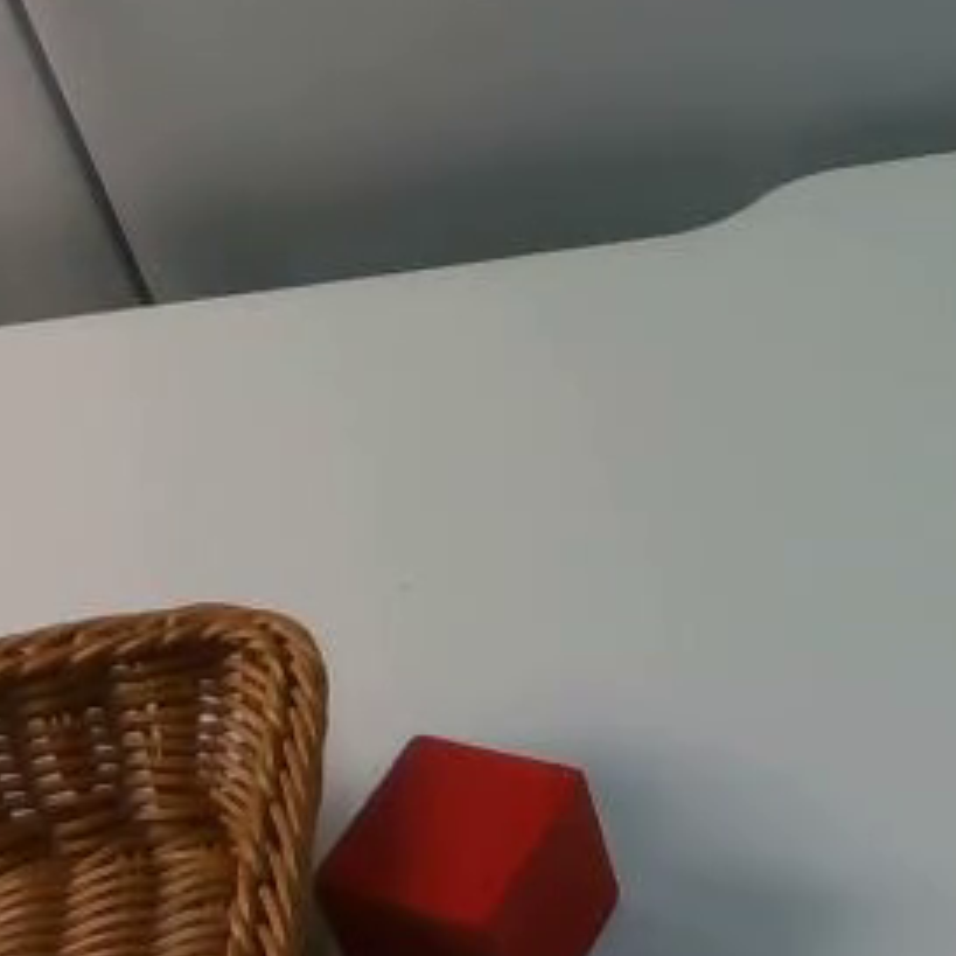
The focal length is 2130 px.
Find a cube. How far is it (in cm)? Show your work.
Position in the image: (474, 884)
Edge pixels: (334, 845), (603, 924)
Apparent span = √((603 - 334)² + (924 - 845)²) = 280 px
Real span ≈ 7.0 cm
Depth = focal length × real span / apparent span = 2130 × 7.0 / 280 = 53.2 cm
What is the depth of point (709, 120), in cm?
82.6
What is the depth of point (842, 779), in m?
0.565
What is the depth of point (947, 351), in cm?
70.5
